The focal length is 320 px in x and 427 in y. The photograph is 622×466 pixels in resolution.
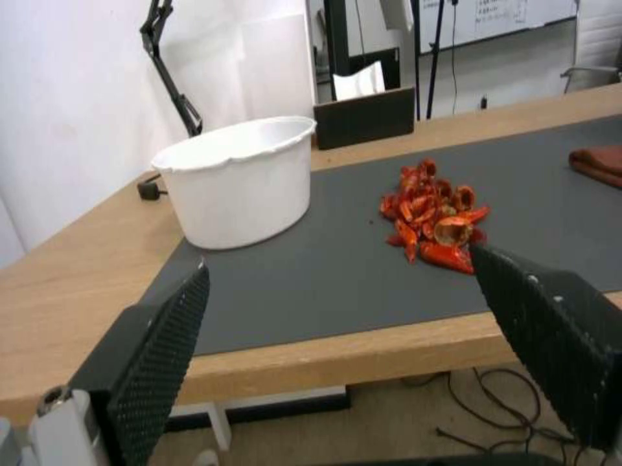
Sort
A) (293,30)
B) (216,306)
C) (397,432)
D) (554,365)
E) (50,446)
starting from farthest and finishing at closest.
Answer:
(397,432) → (293,30) → (216,306) → (554,365) → (50,446)

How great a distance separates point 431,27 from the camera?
7.622 feet

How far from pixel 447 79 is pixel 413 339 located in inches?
106.11

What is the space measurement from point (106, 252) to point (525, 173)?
64.2 centimetres

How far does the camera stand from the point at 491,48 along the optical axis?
241.1 centimetres

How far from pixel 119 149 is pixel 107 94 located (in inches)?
4.45

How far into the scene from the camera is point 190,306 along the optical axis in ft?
0.310

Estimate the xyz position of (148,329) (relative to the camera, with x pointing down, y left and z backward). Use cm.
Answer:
(1.7, 3.9, -7.7)

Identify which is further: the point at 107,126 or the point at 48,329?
the point at 107,126

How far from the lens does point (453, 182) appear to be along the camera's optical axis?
0.452 m

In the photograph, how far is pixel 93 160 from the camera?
3.004ft

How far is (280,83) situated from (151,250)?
0.474 meters

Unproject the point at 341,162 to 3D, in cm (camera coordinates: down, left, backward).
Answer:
(-10.9, -6.4, -64.8)

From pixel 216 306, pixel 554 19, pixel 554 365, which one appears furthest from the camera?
pixel 554 19

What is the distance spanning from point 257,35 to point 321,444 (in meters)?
0.969

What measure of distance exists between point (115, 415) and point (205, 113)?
87.5 centimetres

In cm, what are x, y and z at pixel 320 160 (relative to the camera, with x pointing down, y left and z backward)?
(-11.9, -2.1, -68.9)

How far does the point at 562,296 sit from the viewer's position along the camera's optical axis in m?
0.080

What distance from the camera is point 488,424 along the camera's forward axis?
1.042 metres

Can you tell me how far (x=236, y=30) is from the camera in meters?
0.780

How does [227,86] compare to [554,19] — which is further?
[554,19]

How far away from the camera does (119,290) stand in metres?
0.403
